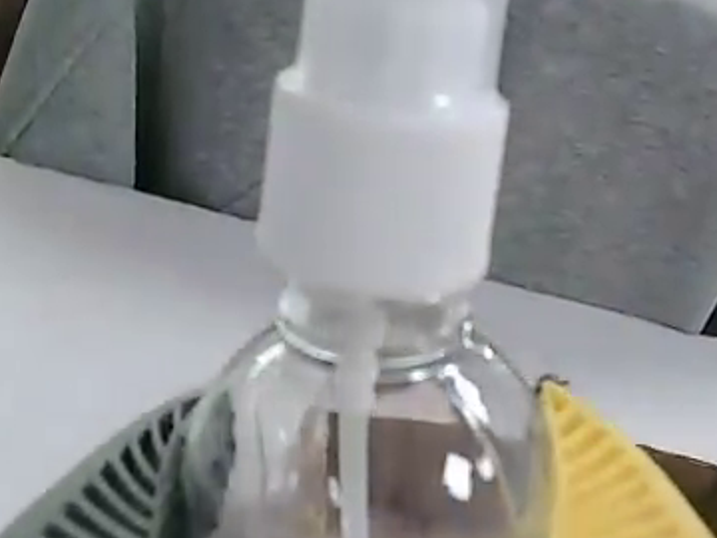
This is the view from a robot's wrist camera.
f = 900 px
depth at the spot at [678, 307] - 19.1 inches
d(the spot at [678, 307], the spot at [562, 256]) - 2.9 inches
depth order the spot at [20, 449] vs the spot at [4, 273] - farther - the spot at [4, 273]
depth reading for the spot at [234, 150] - 17.7 inches
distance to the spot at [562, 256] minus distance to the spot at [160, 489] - 14.3 inches
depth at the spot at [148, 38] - 16.7 inches
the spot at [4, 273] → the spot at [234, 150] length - 5.2 inches
